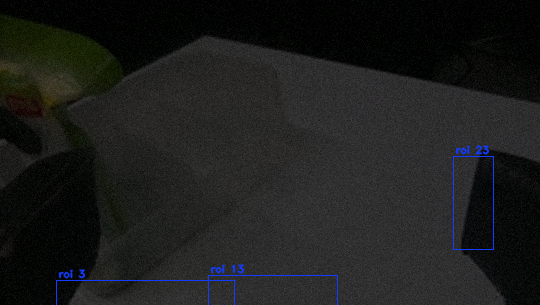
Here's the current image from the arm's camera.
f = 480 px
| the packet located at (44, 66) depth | 284 millimetres |
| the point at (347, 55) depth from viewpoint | 1892 millimetres |
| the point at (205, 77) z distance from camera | 496 millimetres |
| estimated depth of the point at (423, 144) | 454 millimetres |
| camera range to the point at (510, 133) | 447 millimetres |
